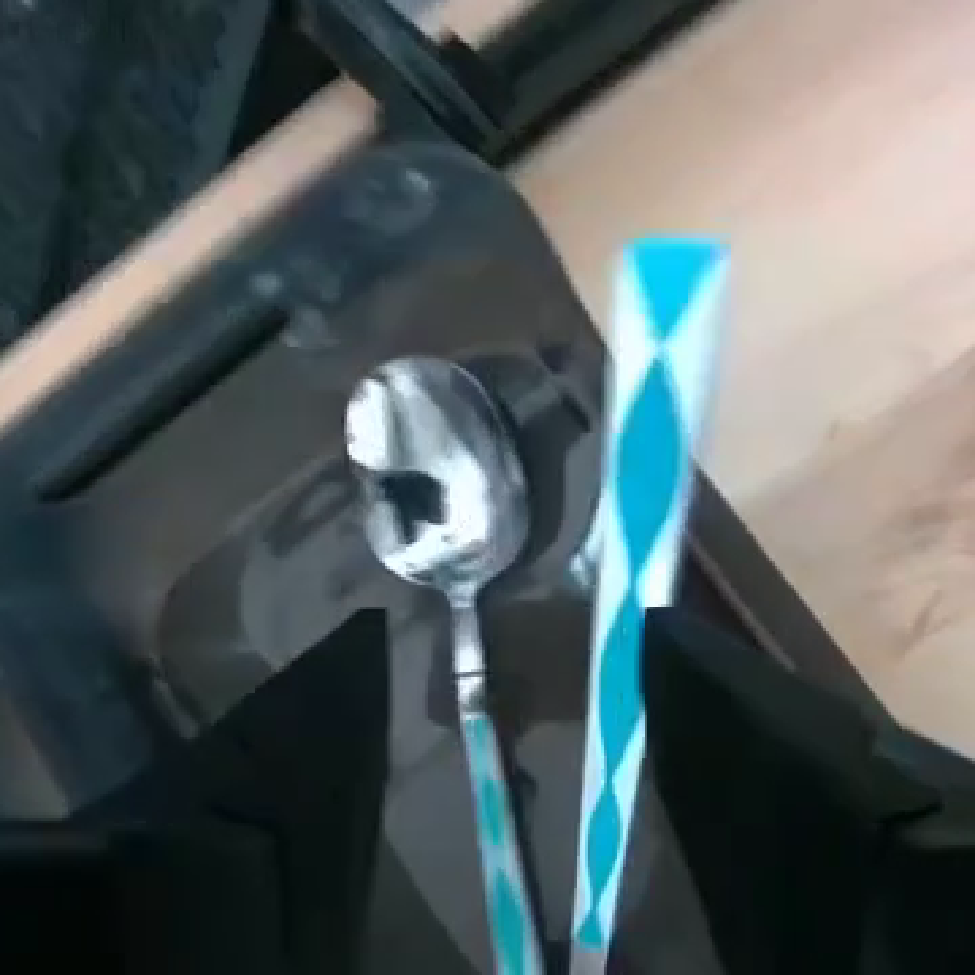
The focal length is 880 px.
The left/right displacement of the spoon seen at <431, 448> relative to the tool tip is 11 millimetres to the left.
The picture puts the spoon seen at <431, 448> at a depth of 183 millimetres.
